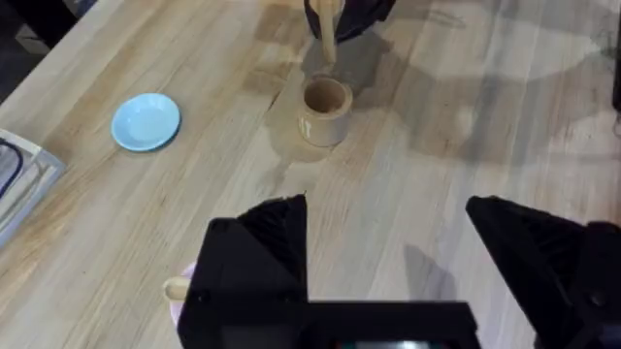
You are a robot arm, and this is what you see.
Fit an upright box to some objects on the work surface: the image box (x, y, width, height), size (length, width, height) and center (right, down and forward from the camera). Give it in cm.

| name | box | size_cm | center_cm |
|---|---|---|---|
| wooden cup | [298, 76, 55, 70] | [5.7, 5.3, 5.9] | [1.7, -6.6, 39.1] |

